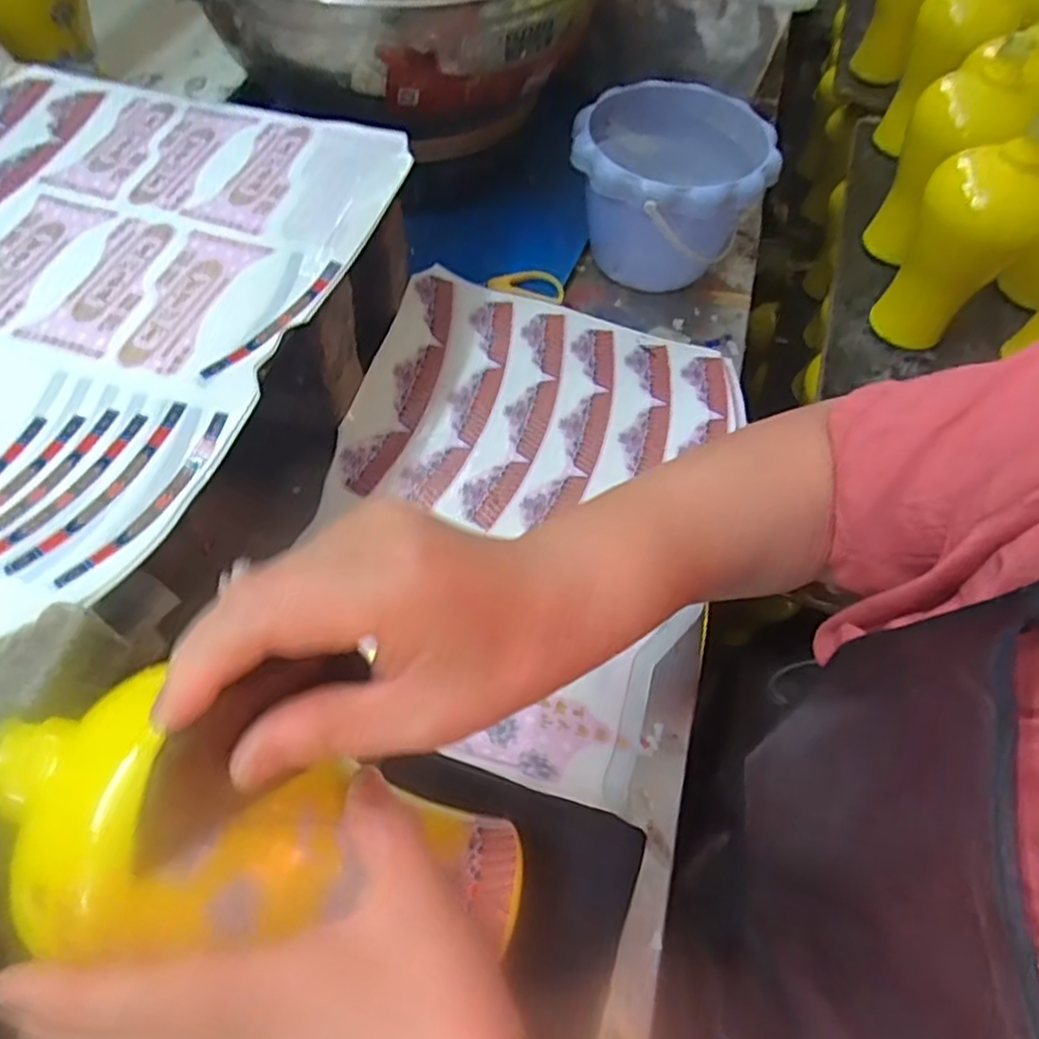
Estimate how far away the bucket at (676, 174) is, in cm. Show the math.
Opposite edges: (664, 80), (664, 293)
Physical size: about 17.7 cm
Size in pixels = 293 - 80 = 213 px
Focal length: about 710 px
Depth = focal length * physical size / size in pixels = 710 * 17.7 / 213 = 59.0 cm
